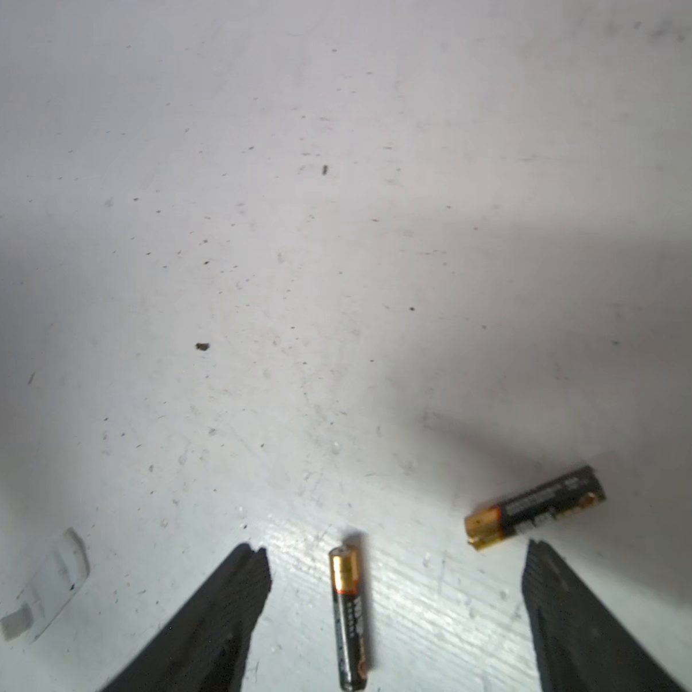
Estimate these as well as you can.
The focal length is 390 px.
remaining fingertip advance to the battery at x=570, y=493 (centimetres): 2
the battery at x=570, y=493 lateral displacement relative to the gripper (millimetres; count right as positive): +55
